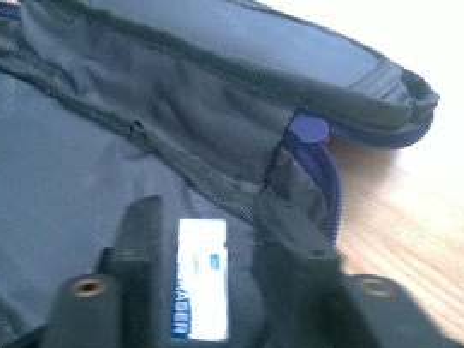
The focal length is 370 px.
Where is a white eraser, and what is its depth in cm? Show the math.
Pixel: (202, 283)
Edge pixels: (200, 220), (200, 340)
Span in pixels = 340 - 220 = 120 px
Actual span ≈ 4.2 cm
Distance from the camera = focal length × actual span / span in pixels = 370 × 4.2 / 120 = 12.9 cm
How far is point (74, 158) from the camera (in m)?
0.16
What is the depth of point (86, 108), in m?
0.17
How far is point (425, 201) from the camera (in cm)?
16.2
